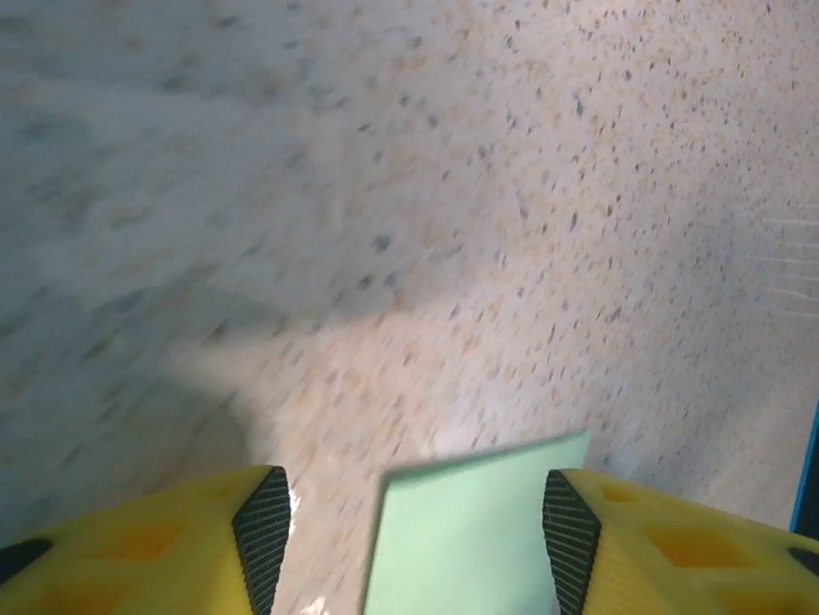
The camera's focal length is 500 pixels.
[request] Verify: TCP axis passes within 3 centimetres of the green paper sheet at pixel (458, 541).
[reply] no
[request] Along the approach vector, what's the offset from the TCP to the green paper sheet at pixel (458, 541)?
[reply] That'd be 1.2 inches.
